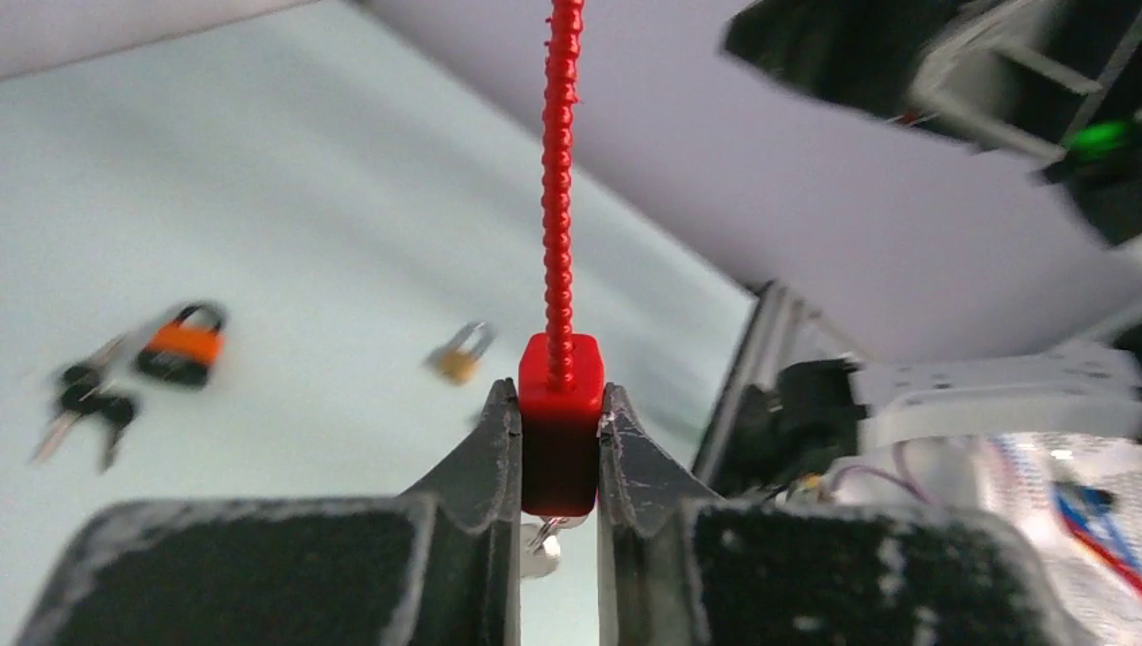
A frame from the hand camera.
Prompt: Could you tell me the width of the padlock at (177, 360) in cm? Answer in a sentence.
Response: That'd be about 4.4 cm.

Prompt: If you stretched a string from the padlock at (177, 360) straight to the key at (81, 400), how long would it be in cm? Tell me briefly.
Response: About 5.9 cm apart.

